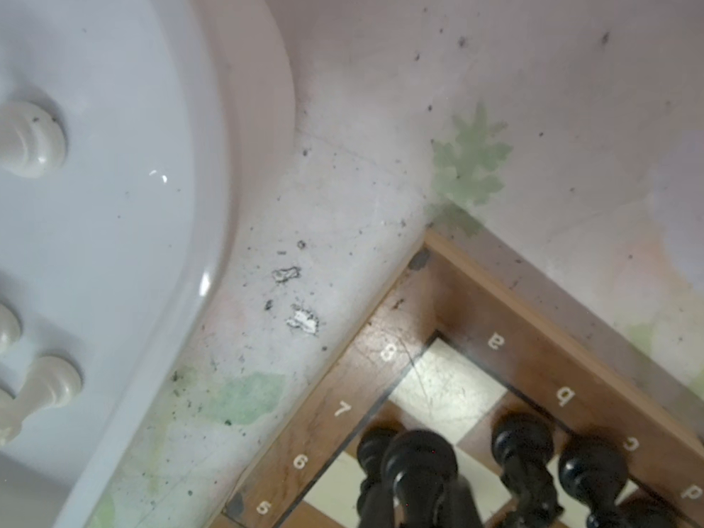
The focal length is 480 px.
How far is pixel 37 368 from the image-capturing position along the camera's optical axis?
0.183m

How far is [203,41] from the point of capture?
0.067 metres

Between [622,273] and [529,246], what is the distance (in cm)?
2.8

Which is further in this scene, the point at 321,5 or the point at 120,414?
the point at 321,5

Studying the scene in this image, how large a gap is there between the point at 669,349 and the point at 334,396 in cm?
10.3

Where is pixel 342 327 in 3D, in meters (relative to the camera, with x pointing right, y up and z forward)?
(-0.002, -0.019, 0.157)

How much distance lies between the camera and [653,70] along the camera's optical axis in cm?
10.7

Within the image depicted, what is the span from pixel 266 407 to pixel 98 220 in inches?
3.10

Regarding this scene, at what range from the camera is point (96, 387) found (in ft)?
0.615

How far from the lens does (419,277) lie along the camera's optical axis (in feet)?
0.420

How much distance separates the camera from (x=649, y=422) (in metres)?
0.129

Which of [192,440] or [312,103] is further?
[192,440]

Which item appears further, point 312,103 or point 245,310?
point 245,310

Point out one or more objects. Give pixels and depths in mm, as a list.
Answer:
- cream corner square (443, 378): 138 mm
- glossy black plastic chessman (418, 476): 103 mm

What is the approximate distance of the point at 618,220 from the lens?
123 mm

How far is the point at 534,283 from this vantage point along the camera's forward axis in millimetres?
136

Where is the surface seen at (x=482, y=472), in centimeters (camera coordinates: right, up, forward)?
(4.2, -6.1, 14.8)

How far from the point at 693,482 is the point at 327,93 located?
0.494 ft
